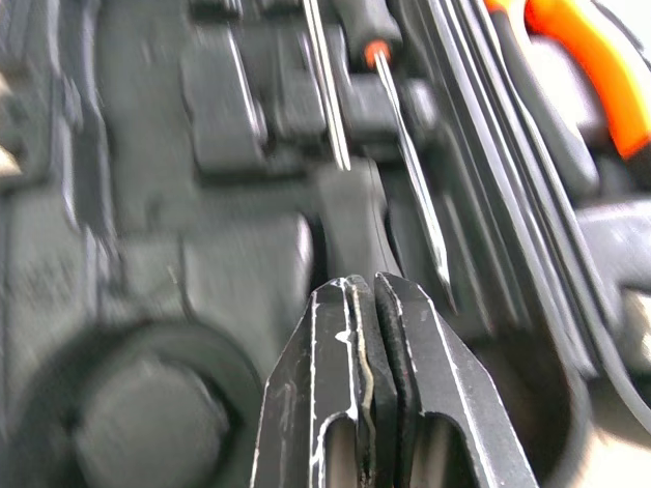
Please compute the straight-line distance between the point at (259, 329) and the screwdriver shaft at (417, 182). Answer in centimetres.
6 cm
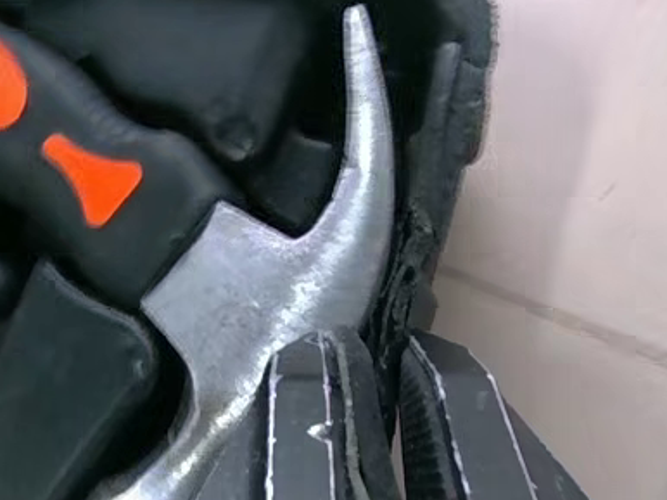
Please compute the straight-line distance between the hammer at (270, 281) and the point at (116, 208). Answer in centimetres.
3 cm
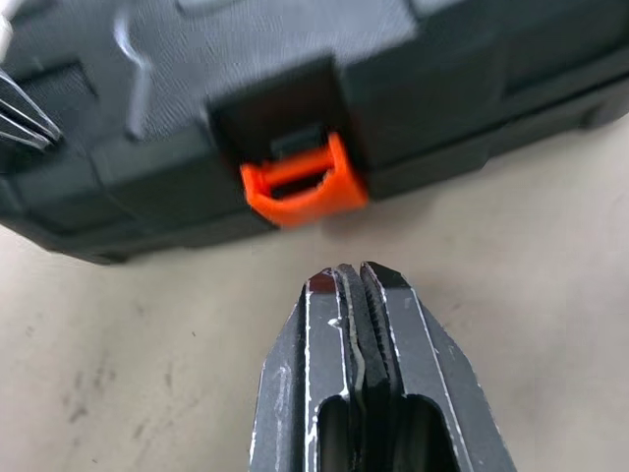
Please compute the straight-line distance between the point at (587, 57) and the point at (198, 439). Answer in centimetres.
15 cm
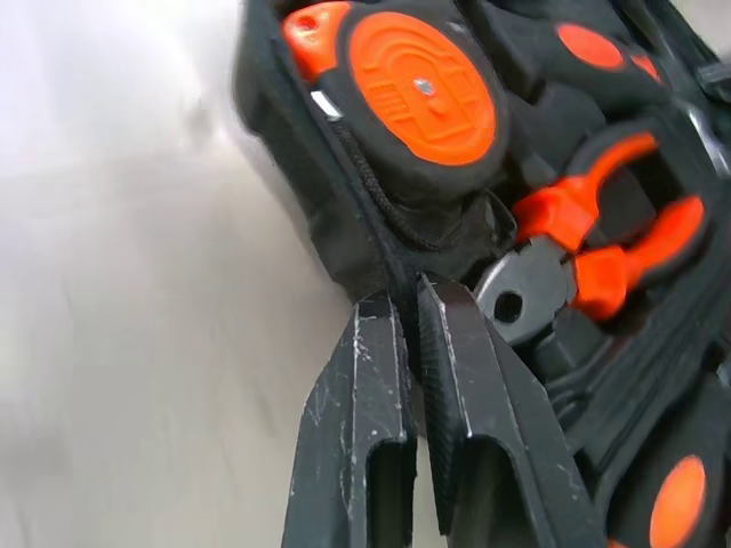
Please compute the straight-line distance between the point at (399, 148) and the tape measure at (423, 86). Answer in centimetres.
2 cm
